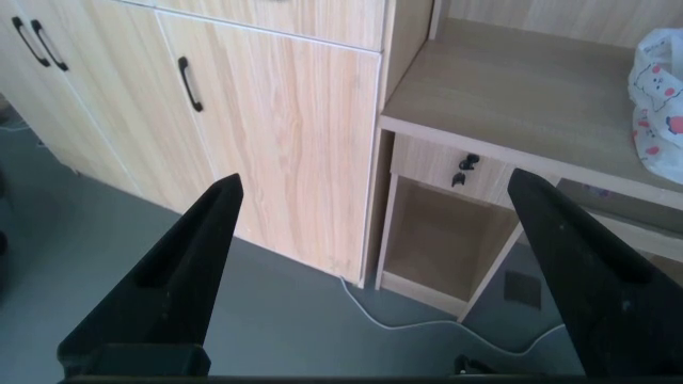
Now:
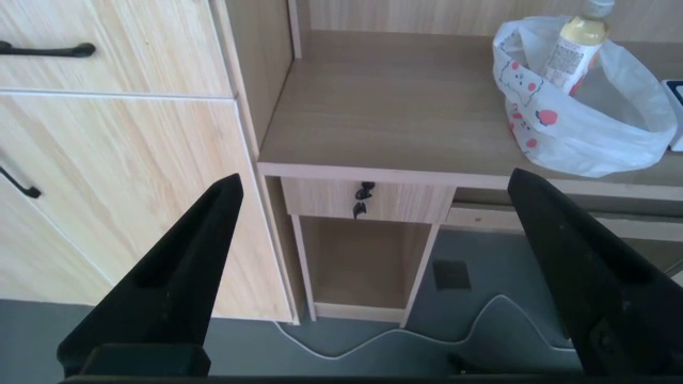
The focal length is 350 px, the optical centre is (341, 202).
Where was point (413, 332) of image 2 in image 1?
[470, 329]
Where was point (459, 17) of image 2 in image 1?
[604, 25]
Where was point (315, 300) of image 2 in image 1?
[384, 268]
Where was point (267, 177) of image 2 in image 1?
[383, 131]
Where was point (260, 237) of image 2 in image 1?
[359, 188]
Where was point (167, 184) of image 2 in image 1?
[299, 120]
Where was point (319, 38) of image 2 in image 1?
[453, 26]
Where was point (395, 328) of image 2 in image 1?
[452, 320]
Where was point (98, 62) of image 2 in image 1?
[285, 5]
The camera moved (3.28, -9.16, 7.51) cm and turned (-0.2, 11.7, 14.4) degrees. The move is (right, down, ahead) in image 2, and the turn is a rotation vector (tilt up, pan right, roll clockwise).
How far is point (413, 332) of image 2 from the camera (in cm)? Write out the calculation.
In image 1: (470, 329)
Lens distortion: small
Corrected for the turn = (470, 329) rotated by (0.2, -11.7, -14.4) degrees = (419, 295)
Shift in y = 295 - 332 = -37 px
Pixels from centre = 295 - 202 = 93 px
Depth = (focal length * move down - pixels from centre * move ahead) / shift = (350 * (-9.16) - 93 * 7.51) / (-37) = (-3206 - 698.43) / (-37) = -3904.43 / (-37) = 105.5 cm
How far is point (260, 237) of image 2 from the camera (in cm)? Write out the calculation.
In image 1: (359, 188)
Lens distortion: small
Corrected for the turn = (359, 188) rotated by (0.2, -11.7, -14.4) degrees = (284, 192)
Shift in y = 192 - 237 = -45 px
Pixels from centre = 192 - 202 = -10 px
Depth = (focal length * move down - pixels from centre * move ahead) / shift = (350 * (-9.16) - (-10) * 7.51) / (-45) = (-3206 - (-75.1)) / (-45) = -3130.9 / (-45) = 69.6 cm
